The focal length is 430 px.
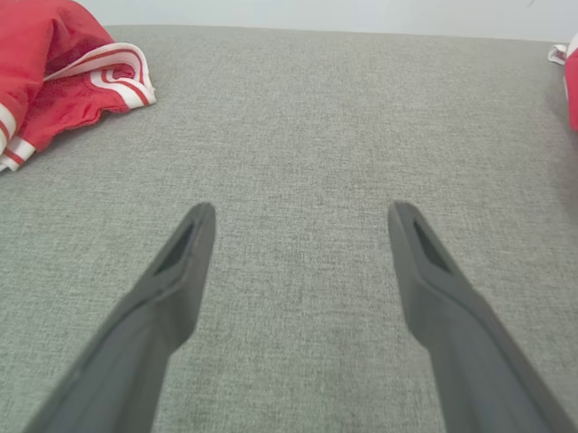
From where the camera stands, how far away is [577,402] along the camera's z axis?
0.155 meters

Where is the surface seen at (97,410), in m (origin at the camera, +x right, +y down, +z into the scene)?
(-0.027, 0.028, 0.062)

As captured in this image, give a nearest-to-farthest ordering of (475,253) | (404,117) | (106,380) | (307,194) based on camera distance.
(106,380) < (475,253) < (307,194) < (404,117)

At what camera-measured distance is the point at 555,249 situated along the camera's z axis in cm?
19.7

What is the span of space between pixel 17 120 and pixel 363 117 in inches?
8.08

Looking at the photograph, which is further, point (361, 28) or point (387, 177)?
point (361, 28)

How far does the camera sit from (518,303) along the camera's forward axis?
0.592 feet

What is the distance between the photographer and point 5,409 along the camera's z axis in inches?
6.28

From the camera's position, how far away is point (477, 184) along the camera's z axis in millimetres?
227

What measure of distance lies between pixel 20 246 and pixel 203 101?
147 millimetres

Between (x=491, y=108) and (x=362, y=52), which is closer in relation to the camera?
(x=491, y=108)

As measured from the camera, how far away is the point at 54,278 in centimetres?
19.5

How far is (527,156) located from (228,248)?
0.178 m

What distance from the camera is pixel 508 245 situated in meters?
0.200

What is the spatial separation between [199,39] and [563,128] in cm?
30.8

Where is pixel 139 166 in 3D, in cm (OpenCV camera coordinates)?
(-8.4, -2.8, 24.4)

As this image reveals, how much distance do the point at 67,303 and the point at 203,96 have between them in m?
0.171

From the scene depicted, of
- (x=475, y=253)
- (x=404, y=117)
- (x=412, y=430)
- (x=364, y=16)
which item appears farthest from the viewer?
(x=364, y=16)

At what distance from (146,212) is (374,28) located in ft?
1.616

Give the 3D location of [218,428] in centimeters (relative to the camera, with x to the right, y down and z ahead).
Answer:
(-2.5, 7.5, 15.5)

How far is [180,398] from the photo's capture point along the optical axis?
6.33 inches

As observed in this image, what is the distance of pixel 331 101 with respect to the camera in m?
0.291

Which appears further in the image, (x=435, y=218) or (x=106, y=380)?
(x=435, y=218)
